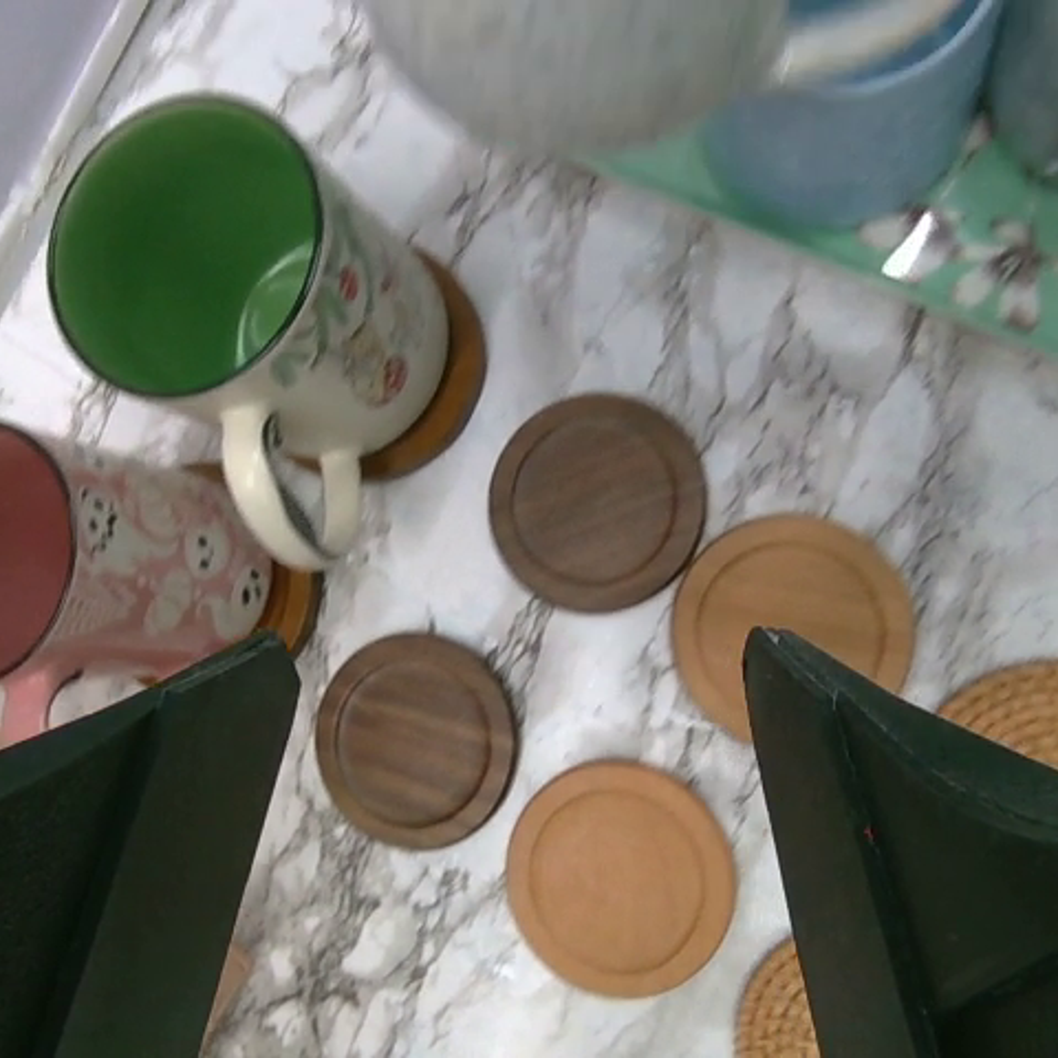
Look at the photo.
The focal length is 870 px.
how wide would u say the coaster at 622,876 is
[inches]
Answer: About 3.5 inches.
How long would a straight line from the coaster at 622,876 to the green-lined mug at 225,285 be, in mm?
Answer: About 289 millimetres.
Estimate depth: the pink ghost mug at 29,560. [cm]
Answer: About 28.7 centimetres.
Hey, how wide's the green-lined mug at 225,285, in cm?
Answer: About 9.2 centimetres.
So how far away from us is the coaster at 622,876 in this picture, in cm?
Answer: About 33.5 centimetres.
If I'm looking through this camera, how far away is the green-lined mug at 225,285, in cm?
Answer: About 35.8 centimetres.
